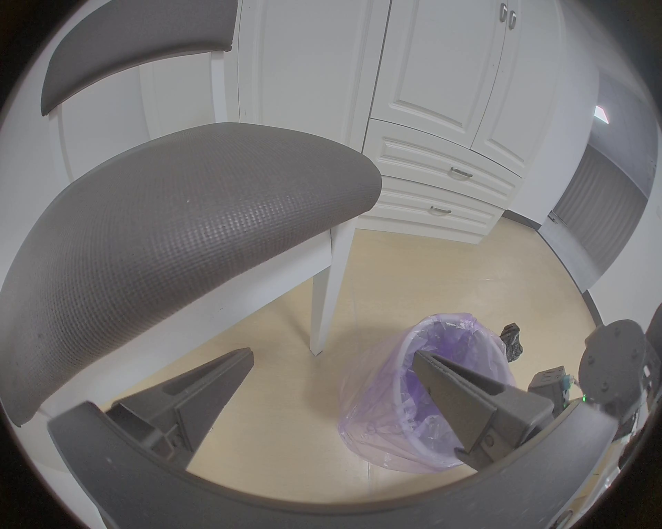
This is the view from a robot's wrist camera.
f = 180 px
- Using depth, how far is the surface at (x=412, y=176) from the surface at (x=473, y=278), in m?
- 0.523 m
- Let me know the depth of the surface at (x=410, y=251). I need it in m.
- 0.735 m
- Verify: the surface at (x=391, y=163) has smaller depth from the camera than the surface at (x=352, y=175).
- Nope
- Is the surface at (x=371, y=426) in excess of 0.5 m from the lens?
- Nope
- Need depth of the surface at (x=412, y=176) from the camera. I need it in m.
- 0.583 m
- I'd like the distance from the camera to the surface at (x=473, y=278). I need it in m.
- 0.675 m
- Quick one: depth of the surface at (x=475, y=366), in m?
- 0.241 m
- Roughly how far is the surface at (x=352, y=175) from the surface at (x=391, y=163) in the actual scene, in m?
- 0.586 m
